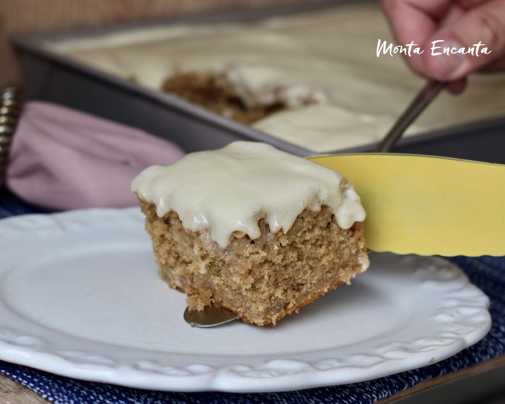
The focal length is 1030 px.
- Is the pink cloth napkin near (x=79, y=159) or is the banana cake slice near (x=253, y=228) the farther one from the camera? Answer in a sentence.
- Checking the pink cloth napkin near (x=79, y=159) against the banana cake slice near (x=253, y=228), the farther from the camera turns out to be the pink cloth napkin.
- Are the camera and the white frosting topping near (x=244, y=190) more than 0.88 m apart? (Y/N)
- N
